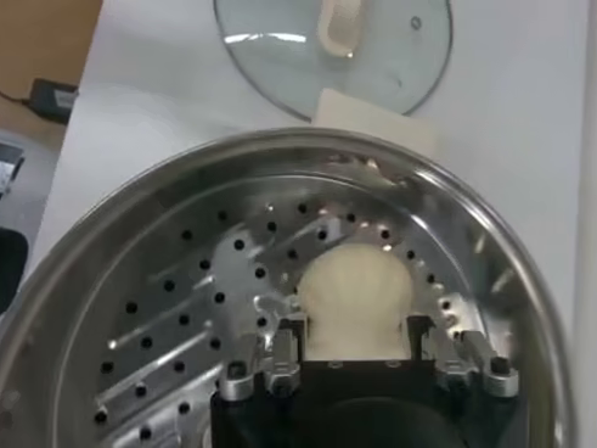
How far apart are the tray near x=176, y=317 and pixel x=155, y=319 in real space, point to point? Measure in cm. 1.3 centimetres
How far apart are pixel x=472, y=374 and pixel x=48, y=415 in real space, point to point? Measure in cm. 21.9 centimetres
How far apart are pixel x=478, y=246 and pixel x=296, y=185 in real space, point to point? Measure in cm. 12.5 centimetres
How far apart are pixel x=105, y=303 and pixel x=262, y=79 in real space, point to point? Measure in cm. 29.7 centimetres
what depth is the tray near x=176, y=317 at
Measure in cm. 25.6 centimetres
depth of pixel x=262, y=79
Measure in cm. 44.7 centimetres
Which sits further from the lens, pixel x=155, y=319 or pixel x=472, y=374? pixel x=155, y=319
